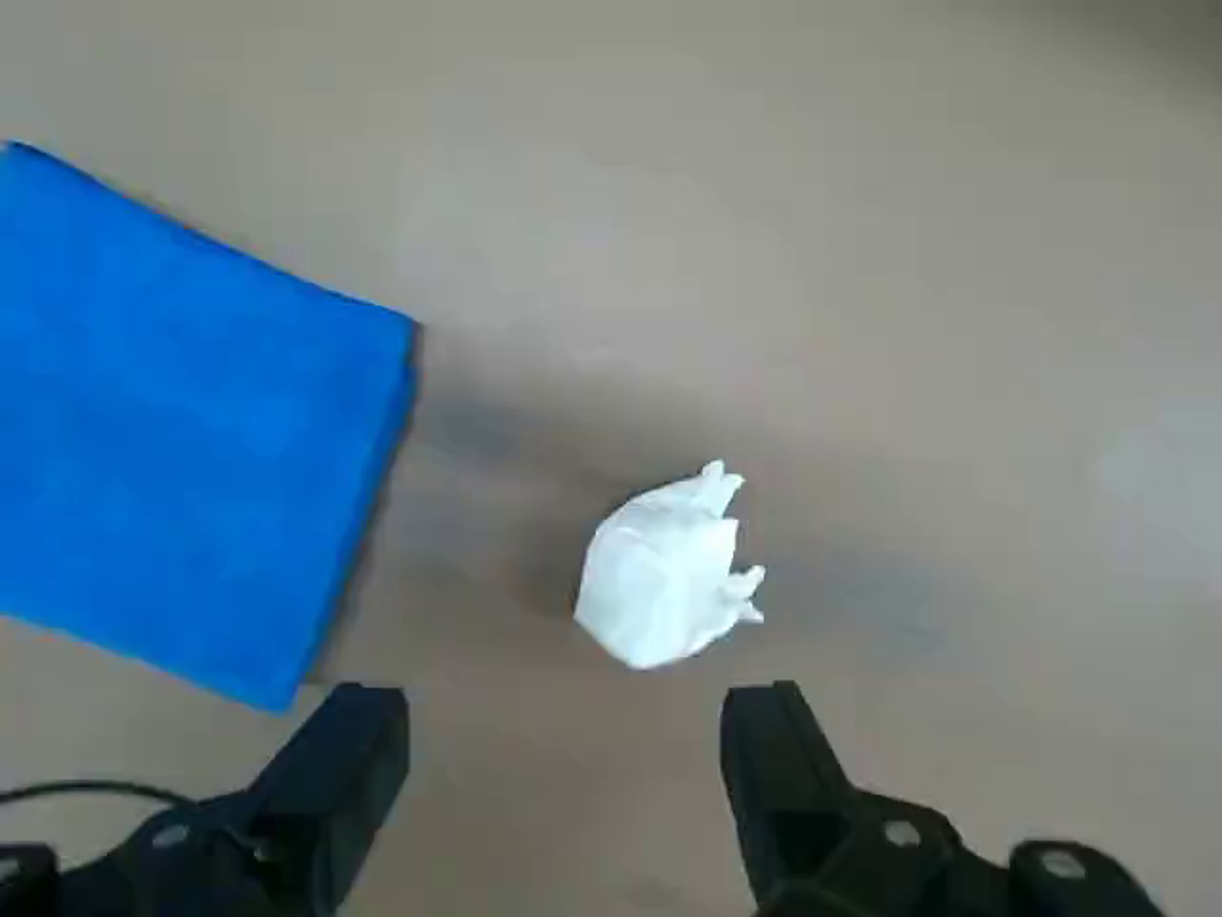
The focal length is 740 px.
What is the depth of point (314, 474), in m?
0.318
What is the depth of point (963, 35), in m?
0.325
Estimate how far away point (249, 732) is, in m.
0.361
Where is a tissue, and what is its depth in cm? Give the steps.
Pixel: (669, 574)
Edges: (573, 617), (736, 543)
Size in the image = sqrt((736 - 573)^2 + (617 - 543)^2) = 179 px
Real size: about 8.2 cm
Distance from the camera = focal length * real size / size in the image = 740 * 8.2 / 179 = 33.9 cm
